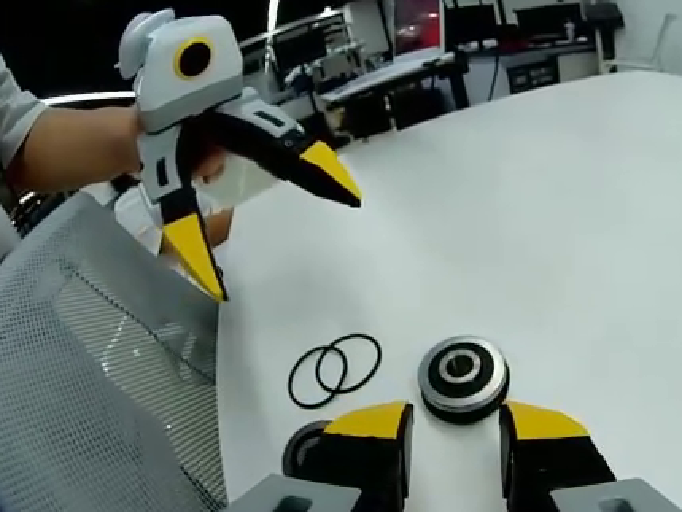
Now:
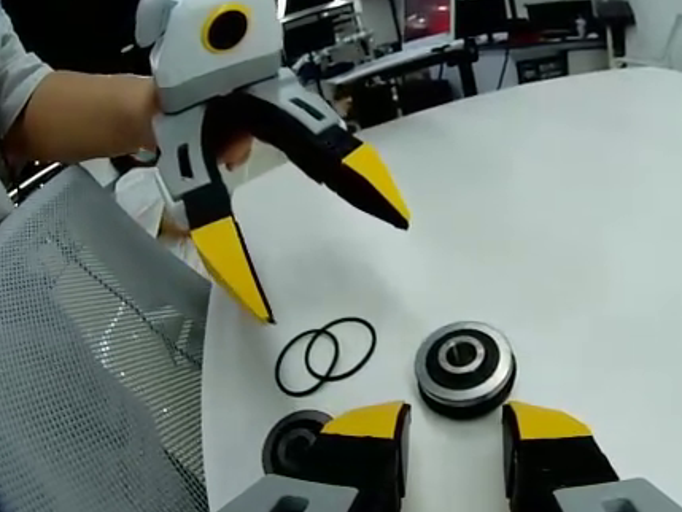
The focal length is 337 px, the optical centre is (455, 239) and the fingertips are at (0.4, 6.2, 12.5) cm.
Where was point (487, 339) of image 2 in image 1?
[482, 351]
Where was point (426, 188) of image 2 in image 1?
[420, 204]
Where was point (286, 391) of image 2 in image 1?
[299, 404]
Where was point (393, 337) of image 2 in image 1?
[397, 352]
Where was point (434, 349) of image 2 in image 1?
[435, 361]
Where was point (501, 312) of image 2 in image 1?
[493, 323]
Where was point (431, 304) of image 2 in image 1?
[430, 318]
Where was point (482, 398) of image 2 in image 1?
[480, 404]
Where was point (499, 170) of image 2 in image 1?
[490, 185]
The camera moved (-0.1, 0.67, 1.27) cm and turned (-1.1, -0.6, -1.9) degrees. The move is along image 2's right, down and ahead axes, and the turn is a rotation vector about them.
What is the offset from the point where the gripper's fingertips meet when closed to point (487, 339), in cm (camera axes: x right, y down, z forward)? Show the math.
Match in image 1: (482, 351)
Lens distortion: small
Corrected for the turn = (482, 351) rotated by (1.1, 0.6, 1.9) degrees = (482, 345)
Shift in y = 345 - 339 = 6 px, too small to triangulate
Depth by eye ≈ 13.7 cm
Right of the camera = (x - centre x) × depth / focal length = (487 - 455) × 13.7 / 337 = 1.3 cm
Down from the camera = (y - centre y) × depth / focal length = (339 - 239) × 13.7 / 337 = 4.1 cm
Offset = (right, down, depth) - fingertips = (1.3, 4.1, 13.7) - (0.4, 6.2, 12.5) = (0.9, -2.1, 1.2) cm
Between the fingers? no
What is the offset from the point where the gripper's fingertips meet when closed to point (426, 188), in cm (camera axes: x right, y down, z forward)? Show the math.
Match in image 1: (420, 204)
Lens distortion: small
Corrected for the turn = (420, 204) rotated by (1.1, 0.6, 1.9) degrees = (425, 196)
Shift in y = 196 - 188 = 8 px, too small to triangulate
Depth by eye ≈ 31.0 cm
Right of the camera = (x - centre x) × depth / focal length = (426 - 455) × 31.0 / 337 = -2.7 cm
Down from the camera = (y - centre y) × depth / focal length = (188 - 239) × 31.0 / 337 = -4.7 cm
Offset = (right, down, depth) - fingertips = (-2.7, -4.7, 31.0) - (0.4, 6.2, 12.5) = (-3.1, -10.9, 18.5) cm
Between the fingers? no
